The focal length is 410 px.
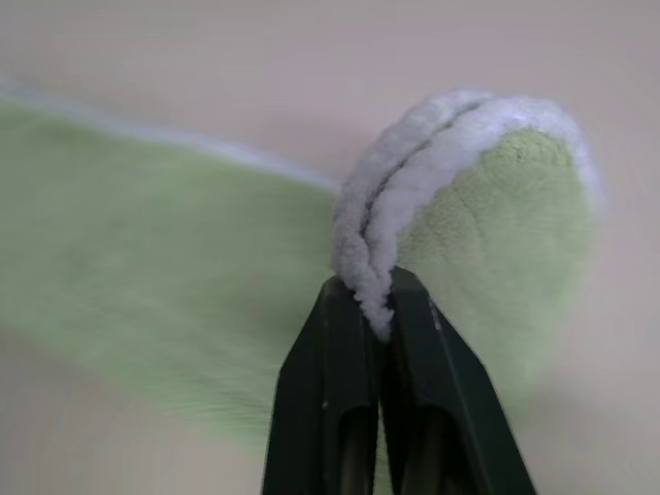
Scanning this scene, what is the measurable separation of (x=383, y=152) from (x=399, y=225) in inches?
0.66

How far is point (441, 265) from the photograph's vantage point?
113 millimetres

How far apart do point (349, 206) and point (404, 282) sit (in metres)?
0.019

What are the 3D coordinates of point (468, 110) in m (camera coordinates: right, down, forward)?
(0.033, -0.031, 0.093)

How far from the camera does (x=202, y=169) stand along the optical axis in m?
0.203

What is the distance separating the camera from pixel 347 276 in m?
0.075

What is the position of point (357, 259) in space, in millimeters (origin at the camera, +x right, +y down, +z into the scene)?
(6, 2, 75)

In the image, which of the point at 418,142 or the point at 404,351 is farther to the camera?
the point at 418,142

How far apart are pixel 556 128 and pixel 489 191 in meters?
0.022

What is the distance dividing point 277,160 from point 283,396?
0.516 feet

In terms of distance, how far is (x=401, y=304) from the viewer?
0.229 feet

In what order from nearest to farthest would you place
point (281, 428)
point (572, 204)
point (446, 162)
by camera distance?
point (281, 428), point (446, 162), point (572, 204)

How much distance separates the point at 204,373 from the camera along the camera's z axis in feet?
0.483

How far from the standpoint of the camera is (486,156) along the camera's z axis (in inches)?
4.12

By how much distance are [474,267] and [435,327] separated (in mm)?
58

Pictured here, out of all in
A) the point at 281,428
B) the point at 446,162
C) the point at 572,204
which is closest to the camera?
the point at 281,428

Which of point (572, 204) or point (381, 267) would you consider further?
point (572, 204)

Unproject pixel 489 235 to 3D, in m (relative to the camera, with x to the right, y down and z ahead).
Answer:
(0.048, -0.003, 0.117)

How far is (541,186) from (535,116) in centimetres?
2.4

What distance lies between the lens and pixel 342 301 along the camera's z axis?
7.2 centimetres

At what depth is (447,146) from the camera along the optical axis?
3.44 inches

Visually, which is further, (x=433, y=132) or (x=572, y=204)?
(x=572, y=204)

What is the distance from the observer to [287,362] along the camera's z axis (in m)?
0.066
